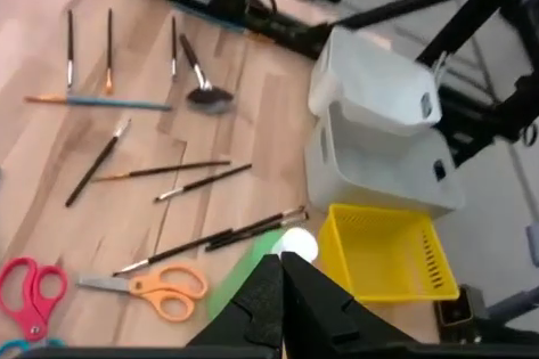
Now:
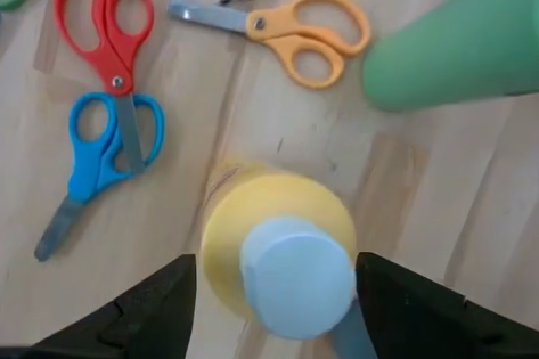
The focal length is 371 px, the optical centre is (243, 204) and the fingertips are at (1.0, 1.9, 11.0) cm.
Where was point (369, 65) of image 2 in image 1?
[209, 304]
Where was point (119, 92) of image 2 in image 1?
[35, 337]
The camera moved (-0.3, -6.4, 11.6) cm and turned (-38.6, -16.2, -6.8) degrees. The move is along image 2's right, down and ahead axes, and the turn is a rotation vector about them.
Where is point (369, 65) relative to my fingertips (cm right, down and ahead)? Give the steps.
In image 1: (209, 304)
Lens distortion: small
With the camera's turn undone = (209, 304) rotated by (38.6, 16.2, 6.8) degrees = (324, 43)
Disparity in x = 324 - 369 = -45 px
Pixels from centre = 324 - 243 = 81 px
Depth = (focal length * move right - pixels from centre * move ahead) / disparity = (371 * (-0.3) - 81 * 11.6) / (-45) = (-111.3 - 939.6) / (-45) = -1050.9 / (-45) = 23.4 cm
Right of the camera = (x - centre x) * depth / focal length = (369 - 243) * 23.4 / 371 = 7.9 cm
Down from the camera = (y - centre y) * depth / focal length = (65 - 204) * 23.4 / 371 = -8.8 cm
Offset = (right, down, depth) - fingertips = (7.9, -8.8, 23.4) - (1.0, 1.9, 11.0) = (6.9, -10.7, 12.4) cm
Between the fingers? no
